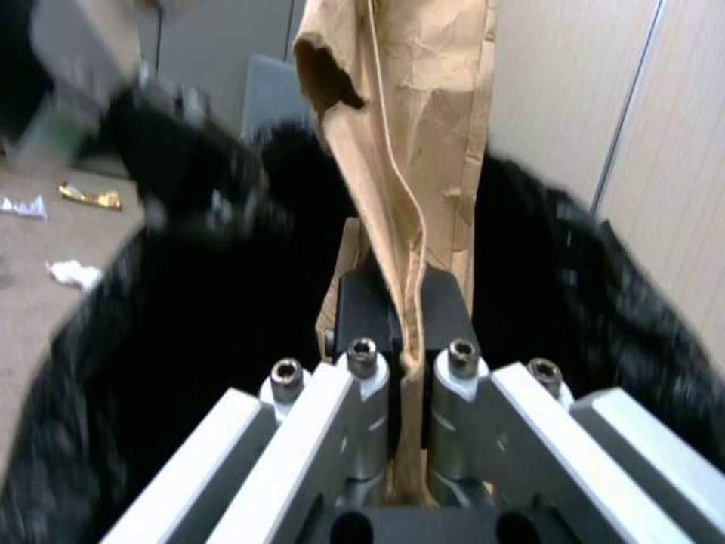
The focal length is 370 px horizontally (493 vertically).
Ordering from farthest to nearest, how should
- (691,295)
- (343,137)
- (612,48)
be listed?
1. (612,48)
2. (691,295)
3. (343,137)

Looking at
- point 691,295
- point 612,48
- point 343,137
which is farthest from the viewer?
point 612,48

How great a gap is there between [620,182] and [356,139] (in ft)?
3.31

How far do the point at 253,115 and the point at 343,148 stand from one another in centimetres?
168.5

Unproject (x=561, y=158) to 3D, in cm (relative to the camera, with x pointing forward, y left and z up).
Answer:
(104.3, -55.5, 24.8)

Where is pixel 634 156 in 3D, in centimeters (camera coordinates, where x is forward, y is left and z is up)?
(87.6, -64.2, 21.2)

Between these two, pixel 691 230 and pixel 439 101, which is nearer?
pixel 439 101

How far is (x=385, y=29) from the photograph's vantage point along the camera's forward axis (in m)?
0.14

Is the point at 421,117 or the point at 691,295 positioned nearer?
the point at 421,117

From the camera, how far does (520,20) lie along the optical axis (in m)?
1.20

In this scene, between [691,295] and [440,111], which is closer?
[440,111]

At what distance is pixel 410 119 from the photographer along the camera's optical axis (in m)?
0.14

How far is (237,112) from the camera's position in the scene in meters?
1.77

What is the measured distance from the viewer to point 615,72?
925mm

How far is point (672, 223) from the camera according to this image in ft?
2.63

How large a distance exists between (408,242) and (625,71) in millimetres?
1067

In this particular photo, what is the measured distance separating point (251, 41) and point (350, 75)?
184.1 cm

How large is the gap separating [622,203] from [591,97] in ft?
0.78

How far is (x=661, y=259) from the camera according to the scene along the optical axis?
2.686ft

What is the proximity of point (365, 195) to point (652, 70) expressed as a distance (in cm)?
104.8

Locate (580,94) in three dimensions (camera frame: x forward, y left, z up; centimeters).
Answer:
(100.5, -58.8, 37.1)

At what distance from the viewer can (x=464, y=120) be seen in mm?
137

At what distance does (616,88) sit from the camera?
92.0 centimetres
